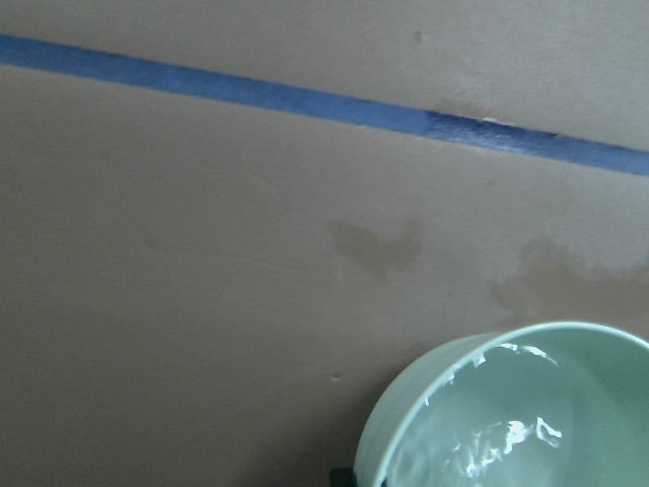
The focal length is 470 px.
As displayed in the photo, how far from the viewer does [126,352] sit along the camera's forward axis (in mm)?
155

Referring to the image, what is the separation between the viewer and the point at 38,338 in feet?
0.493

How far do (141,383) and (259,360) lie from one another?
0.039 m

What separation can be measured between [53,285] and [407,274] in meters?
0.120

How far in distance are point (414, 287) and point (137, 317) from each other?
0.097m

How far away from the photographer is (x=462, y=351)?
16.1 centimetres

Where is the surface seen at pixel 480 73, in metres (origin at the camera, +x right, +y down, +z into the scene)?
(0.059, -0.066, 0.180)

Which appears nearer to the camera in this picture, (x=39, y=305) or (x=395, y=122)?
(x=39, y=305)

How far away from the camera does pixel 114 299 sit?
155mm

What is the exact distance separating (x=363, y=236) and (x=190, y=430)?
0.291 feet

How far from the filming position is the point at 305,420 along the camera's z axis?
0.540 ft

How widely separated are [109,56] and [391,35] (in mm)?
99

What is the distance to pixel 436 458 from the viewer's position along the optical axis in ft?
0.540

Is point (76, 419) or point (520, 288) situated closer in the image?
point (76, 419)

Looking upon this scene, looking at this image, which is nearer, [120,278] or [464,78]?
[120,278]

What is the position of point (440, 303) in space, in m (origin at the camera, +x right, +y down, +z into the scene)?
(0.043, 0.021, 0.174)

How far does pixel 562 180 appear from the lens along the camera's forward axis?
0.185m

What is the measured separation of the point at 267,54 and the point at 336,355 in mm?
109

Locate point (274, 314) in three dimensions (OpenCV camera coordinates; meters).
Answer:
(-0.018, 0.024, 0.164)

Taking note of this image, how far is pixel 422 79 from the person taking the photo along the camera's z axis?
0.577ft

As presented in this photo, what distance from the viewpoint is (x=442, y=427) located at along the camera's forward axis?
16.5 cm
